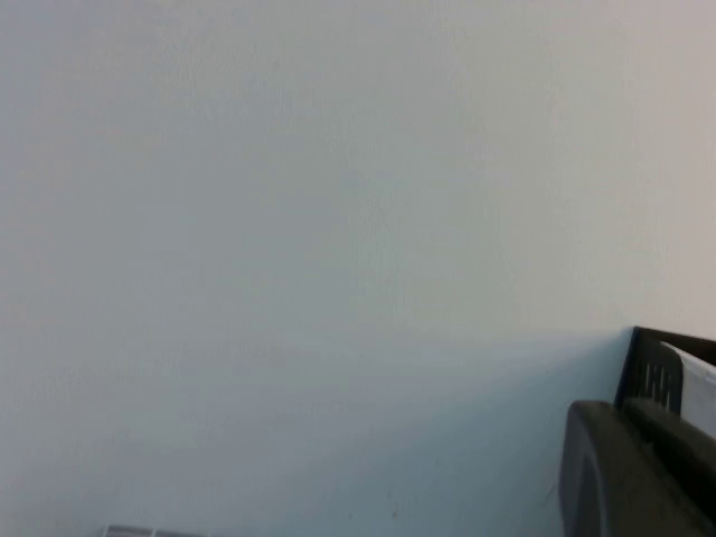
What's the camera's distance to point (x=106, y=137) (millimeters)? 577 mm from the camera.
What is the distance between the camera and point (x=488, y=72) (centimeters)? I'd say 58.9 cm.
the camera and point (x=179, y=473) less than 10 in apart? no
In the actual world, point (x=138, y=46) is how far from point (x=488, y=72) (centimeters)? About 29.8 cm.
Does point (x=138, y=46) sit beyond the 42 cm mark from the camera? yes
